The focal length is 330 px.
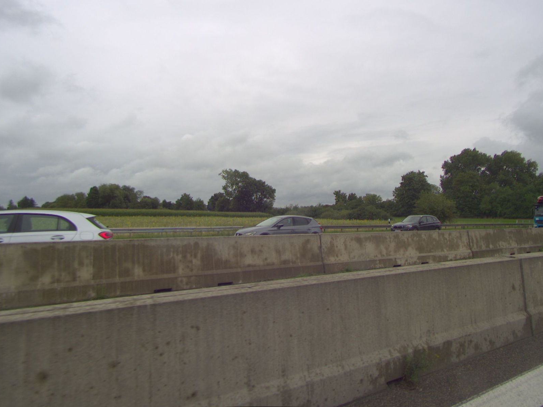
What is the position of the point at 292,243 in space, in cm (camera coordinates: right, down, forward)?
(46, 84, 730)

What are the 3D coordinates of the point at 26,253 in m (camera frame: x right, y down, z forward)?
(-3.60, 0.71, 4.82)

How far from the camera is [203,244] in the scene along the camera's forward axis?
20.4 feet

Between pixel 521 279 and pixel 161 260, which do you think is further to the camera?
pixel 161 260

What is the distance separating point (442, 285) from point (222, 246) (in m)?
4.04

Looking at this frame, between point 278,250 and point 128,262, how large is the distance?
295cm

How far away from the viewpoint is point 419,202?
7993cm

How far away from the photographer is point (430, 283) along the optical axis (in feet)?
10.8

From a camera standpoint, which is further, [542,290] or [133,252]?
[133,252]

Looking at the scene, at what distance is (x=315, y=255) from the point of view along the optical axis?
754 centimetres

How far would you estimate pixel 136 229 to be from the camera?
7.19 m

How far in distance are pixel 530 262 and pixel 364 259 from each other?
13.1 ft

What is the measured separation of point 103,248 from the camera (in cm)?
533

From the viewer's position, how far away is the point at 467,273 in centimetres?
364

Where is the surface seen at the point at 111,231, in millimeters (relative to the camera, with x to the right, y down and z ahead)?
(-3352, 566, 6922)

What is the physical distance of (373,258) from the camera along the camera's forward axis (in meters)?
8.35

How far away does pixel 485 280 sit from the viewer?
3781 millimetres

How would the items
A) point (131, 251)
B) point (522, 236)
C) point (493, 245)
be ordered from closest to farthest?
point (131, 251), point (493, 245), point (522, 236)

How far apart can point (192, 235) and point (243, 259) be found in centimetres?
114

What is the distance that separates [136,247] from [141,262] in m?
0.25

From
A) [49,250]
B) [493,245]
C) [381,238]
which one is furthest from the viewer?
[493,245]

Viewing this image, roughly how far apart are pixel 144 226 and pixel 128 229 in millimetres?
424
